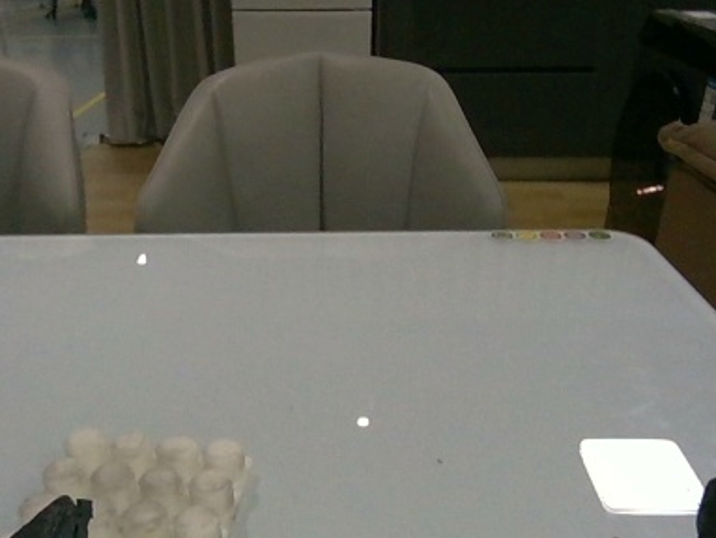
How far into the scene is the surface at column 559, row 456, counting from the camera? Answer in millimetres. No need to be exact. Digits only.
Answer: 528
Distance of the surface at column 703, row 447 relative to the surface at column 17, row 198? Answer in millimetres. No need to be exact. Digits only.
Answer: 835
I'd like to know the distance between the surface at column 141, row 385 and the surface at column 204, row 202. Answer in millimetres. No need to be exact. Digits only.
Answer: 411
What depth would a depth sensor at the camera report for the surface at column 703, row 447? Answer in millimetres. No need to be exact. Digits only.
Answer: 544
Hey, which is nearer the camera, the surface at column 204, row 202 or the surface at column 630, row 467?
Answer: surface at column 630, row 467
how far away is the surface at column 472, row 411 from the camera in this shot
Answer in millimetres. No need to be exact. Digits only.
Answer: 575
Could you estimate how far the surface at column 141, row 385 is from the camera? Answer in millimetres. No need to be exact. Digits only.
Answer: 588
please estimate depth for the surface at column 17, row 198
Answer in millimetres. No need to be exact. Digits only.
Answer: 953
